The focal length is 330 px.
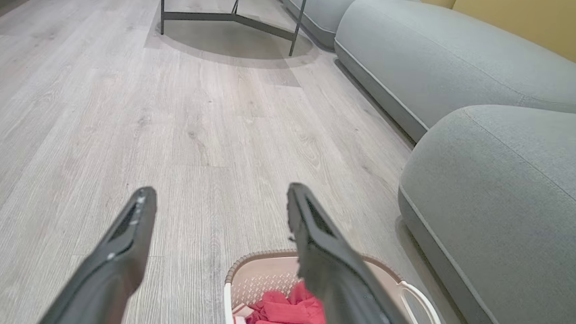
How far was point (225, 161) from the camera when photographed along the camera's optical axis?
961mm

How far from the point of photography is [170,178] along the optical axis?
84.7cm

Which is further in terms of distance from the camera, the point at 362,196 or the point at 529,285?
the point at 362,196

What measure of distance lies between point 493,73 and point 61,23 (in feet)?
6.314

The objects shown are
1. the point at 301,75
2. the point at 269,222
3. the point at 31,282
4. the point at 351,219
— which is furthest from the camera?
the point at 301,75

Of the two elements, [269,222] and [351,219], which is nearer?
[269,222]

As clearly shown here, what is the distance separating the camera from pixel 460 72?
107.9 cm

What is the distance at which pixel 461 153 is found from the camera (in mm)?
698

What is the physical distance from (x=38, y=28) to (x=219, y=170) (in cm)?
138.3

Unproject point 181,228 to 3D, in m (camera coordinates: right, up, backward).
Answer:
(-0.242, -0.153, -0.727)

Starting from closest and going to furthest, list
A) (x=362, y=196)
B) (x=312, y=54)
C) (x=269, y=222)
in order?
(x=269, y=222), (x=362, y=196), (x=312, y=54)

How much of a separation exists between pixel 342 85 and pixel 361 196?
801 millimetres

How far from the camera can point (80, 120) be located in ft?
3.128

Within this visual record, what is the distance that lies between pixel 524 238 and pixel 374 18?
4.078 feet

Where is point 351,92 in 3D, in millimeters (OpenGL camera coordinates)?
(287, 327, -1596)

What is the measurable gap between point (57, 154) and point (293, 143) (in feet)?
2.370

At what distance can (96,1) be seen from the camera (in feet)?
6.519

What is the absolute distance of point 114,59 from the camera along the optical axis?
134.7cm

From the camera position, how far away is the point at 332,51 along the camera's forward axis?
6.771 feet

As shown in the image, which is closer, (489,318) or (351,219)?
(489,318)

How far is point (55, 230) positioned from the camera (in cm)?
63.5

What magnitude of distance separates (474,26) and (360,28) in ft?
1.550

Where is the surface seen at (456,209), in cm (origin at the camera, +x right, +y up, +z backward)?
(31.9, -9.0, -69.2)
